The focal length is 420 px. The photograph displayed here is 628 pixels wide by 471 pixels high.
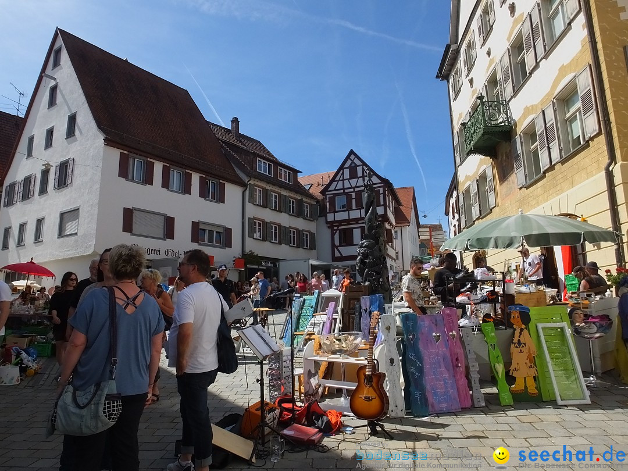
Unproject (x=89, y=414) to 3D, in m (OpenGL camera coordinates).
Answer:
(-1.26, -1.00, -2.34)

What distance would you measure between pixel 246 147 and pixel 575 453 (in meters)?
29.6

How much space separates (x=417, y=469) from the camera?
3.46 m

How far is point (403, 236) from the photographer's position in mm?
46656

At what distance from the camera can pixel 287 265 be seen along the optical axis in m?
28.0

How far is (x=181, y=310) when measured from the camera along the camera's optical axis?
3.26 meters

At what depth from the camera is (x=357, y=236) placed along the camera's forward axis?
1366 inches

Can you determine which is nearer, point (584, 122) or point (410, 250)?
point (584, 122)

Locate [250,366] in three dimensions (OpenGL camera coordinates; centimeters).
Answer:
(-126, -260, -827)

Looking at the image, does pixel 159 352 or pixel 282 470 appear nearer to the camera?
pixel 159 352

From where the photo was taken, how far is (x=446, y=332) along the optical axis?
531 centimetres

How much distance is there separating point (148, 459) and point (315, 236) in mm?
32002

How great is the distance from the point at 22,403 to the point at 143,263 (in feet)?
16.2

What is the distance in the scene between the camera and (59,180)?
21.7 m

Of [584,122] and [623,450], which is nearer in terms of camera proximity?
[623,450]

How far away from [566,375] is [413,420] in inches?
84.7

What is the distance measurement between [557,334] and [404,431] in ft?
8.76

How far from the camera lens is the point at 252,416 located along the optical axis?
4219mm

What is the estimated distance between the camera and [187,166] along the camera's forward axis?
23.7 metres

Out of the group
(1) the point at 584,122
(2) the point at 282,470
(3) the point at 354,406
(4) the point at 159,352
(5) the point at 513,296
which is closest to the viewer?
(4) the point at 159,352

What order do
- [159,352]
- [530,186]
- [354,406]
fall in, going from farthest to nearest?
[530,186]
[354,406]
[159,352]

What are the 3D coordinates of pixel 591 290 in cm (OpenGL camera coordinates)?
(479, -95, -719)

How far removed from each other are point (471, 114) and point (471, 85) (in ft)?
9.65
